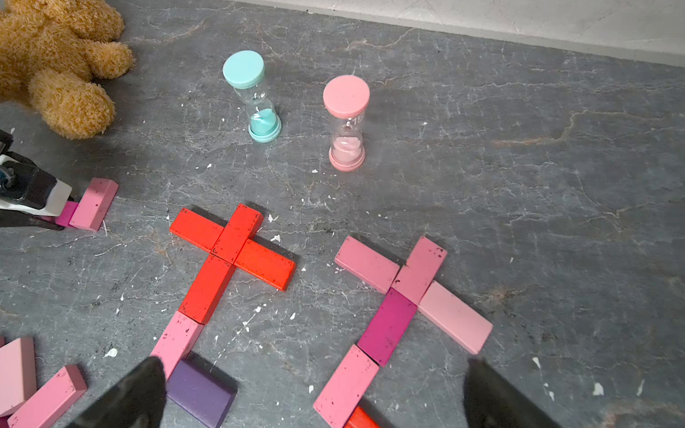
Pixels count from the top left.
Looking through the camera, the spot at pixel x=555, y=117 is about 38.1 cm away.
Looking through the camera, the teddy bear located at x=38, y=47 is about 37.0 cm away.
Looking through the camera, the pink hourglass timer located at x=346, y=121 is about 28.9 cm away.
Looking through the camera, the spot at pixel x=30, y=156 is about 38.8 cm away.
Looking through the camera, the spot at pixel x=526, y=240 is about 32.6 cm away.
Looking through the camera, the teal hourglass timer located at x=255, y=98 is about 32.6 cm away.
